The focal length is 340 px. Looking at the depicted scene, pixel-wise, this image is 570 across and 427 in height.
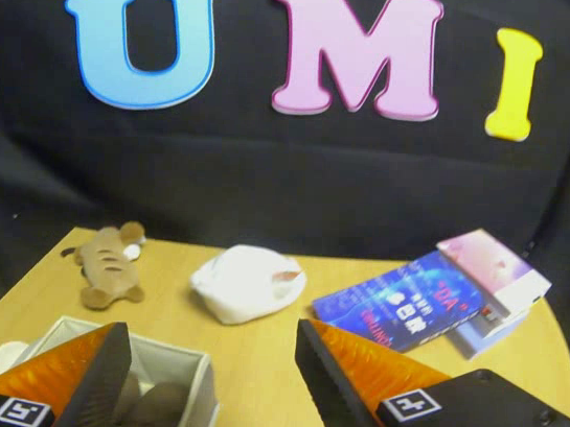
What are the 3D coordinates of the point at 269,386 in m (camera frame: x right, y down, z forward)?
(-0.009, 0.293, 0.447)

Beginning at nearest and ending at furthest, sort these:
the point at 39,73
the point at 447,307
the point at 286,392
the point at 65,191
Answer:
1. the point at 286,392
2. the point at 447,307
3. the point at 39,73
4. the point at 65,191

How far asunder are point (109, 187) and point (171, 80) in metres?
0.336

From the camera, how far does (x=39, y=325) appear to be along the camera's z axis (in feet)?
1.559

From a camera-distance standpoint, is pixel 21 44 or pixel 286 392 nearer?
pixel 286 392

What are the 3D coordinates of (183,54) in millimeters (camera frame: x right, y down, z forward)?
(-183, -351, 572)

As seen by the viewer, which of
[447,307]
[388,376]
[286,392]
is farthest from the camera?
[447,307]

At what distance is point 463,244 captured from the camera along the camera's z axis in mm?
656

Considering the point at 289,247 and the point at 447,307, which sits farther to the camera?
the point at 289,247

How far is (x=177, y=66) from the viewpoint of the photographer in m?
0.584

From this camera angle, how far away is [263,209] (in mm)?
767

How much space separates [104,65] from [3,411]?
0.726 m

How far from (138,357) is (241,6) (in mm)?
678

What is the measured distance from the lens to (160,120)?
2.124 feet

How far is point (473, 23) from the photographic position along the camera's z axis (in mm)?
547

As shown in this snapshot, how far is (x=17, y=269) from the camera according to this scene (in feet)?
2.671

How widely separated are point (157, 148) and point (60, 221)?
41.0cm

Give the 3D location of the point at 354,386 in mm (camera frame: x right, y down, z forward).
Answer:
(26, 66, 100)

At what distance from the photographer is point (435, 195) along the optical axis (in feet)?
2.517

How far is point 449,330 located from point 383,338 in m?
0.153

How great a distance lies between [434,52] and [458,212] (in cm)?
44.0

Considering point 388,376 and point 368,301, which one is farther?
point 368,301

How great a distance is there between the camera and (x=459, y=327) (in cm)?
51.7
